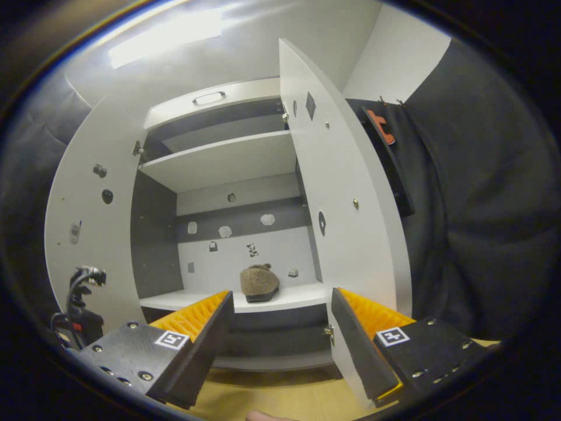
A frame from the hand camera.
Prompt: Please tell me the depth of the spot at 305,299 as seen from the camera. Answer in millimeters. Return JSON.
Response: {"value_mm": 347}

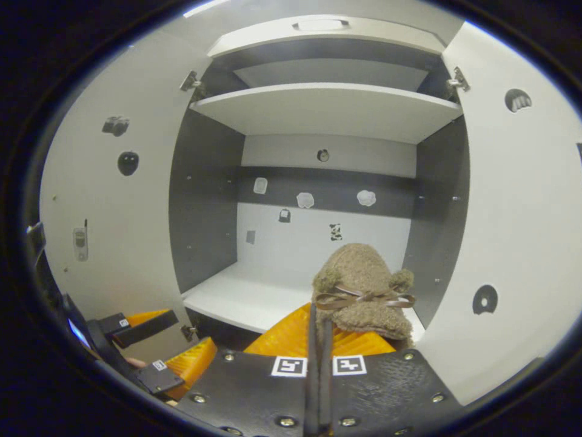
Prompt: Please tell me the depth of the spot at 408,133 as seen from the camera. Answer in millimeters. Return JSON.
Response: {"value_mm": 348}

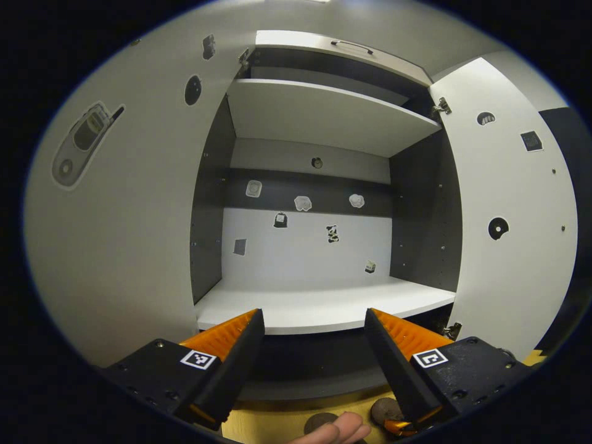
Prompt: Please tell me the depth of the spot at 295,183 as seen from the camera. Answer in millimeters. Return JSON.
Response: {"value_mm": 504}

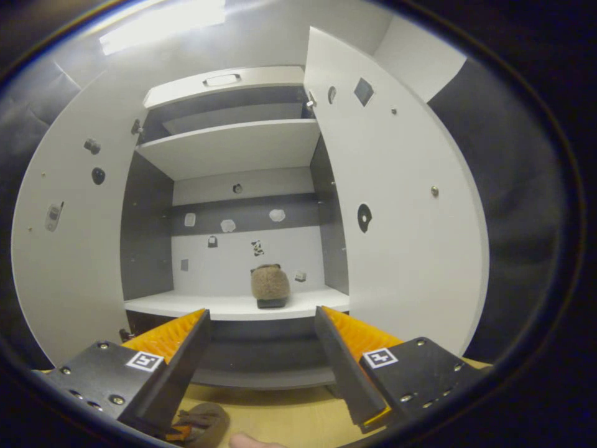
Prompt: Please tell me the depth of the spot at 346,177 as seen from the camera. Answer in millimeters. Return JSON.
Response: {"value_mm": 309}

